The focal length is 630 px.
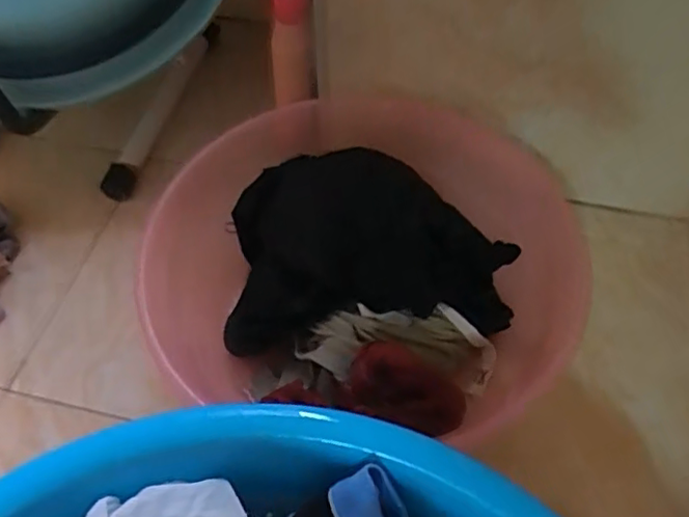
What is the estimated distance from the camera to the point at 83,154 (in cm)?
74.1

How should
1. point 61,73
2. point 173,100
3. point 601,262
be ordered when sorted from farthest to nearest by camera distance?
point 173,100 → point 601,262 → point 61,73

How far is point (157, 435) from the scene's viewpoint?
1.226 feet

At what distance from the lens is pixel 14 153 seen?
28.75 inches

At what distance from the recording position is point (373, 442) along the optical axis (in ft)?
1.23

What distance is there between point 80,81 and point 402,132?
307 mm

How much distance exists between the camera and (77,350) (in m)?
0.60

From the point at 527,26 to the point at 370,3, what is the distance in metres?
0.14

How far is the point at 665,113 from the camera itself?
2.025 ft

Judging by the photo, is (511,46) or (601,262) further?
(601,262)

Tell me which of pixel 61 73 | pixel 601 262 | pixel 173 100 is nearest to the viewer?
pixel 61 73

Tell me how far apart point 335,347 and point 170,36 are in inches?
12.59

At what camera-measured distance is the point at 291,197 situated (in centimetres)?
58.7

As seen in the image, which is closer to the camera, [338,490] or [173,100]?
[338,490]

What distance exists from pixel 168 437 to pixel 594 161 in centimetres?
50.2

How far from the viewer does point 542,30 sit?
573 millimetres

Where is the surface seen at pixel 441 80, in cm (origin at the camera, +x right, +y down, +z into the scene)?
(9.4, -17.2, 61.2)

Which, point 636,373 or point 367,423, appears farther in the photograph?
point 636,373

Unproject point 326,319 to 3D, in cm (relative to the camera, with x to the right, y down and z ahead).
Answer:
(-1.5, 5.1, 53.6)

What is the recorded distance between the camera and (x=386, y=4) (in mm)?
581

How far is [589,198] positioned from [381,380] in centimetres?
34.3

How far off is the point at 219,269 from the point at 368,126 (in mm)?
207

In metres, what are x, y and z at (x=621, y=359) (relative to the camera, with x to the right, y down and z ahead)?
(0.258, 0.094, 0.588)
